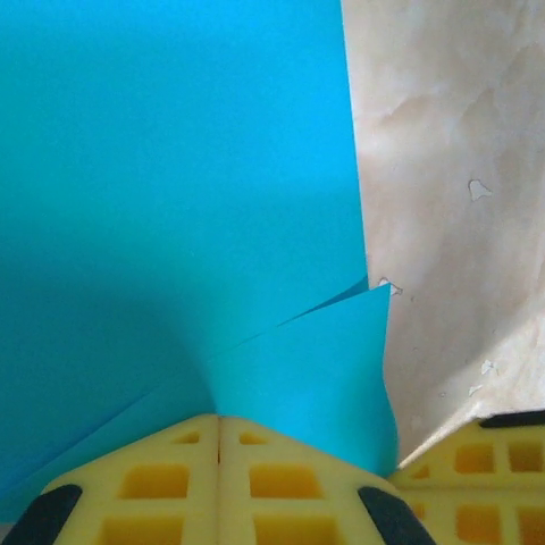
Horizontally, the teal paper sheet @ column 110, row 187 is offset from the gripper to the left.
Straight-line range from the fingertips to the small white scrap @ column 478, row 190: 11.6 centimetres.
